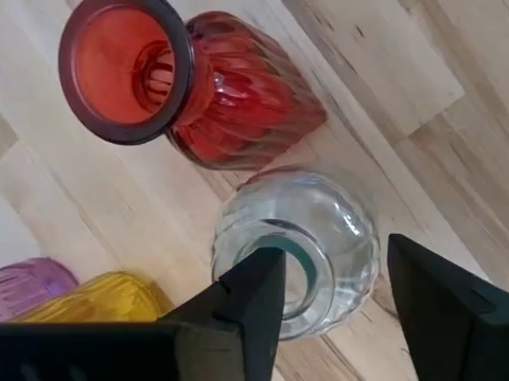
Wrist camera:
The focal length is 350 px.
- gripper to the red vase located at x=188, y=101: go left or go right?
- My answer: left.
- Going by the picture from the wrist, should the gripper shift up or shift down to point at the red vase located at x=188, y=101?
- Shift up.
